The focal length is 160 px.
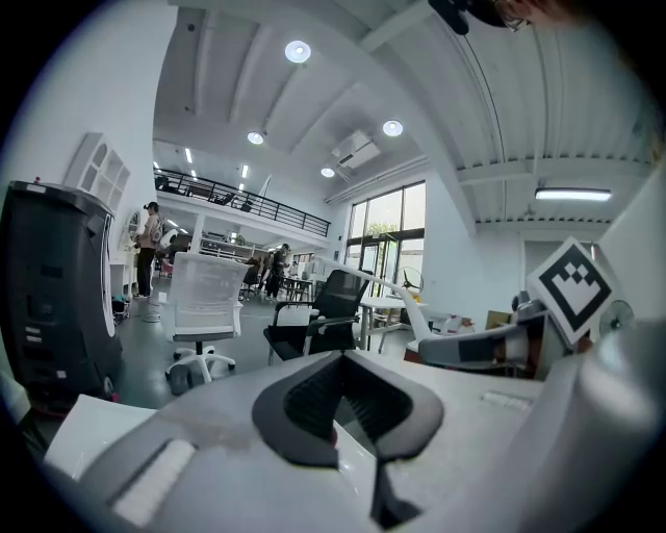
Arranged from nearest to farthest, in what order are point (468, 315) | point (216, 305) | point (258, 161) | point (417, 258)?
point (216, 305)
point (468, 315)
point (417, 258)
point (258, 161)

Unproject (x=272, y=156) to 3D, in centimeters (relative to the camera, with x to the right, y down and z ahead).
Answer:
(-228.0, -403.5, 468.8)

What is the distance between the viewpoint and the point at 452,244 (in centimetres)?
303.3

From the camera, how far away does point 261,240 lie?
19.122ft

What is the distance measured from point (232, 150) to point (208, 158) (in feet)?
2.960

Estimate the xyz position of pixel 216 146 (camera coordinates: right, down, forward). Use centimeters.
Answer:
(-394.4, -409.1, 365.9)

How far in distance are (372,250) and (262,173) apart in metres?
4.830

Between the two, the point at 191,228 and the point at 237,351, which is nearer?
the point at 237,351

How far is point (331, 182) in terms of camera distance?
6.100m

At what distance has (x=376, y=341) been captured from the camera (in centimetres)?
221.6

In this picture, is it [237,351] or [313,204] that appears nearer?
[237,351]

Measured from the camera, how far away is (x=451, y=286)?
2954mm

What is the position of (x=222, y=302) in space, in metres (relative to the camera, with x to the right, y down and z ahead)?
(-0.735, 0.214, 0.877)

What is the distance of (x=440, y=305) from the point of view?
306.7 centimetres

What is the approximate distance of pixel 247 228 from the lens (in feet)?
16.849

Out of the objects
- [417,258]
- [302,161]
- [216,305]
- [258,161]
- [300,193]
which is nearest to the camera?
[216,305]

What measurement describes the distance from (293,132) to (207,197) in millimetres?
3545

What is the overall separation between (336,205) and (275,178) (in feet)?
8.790

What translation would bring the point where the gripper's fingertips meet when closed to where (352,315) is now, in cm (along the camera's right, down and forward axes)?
(9.2, 23.4, 83.2)

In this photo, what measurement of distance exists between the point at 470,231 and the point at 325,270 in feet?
15.782

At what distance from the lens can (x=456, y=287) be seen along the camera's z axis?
2.867 metres

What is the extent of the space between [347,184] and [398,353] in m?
5.710

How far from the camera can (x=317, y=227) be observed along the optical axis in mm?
6328

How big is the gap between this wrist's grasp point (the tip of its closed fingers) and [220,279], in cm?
99.4

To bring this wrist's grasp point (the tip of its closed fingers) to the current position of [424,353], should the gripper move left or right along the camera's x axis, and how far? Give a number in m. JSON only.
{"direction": "right", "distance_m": 0.090}

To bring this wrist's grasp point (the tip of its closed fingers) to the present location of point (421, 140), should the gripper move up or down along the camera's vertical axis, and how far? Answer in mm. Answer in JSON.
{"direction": "up", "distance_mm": 1253}

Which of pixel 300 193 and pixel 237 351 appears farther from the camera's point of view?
pixel 300 193
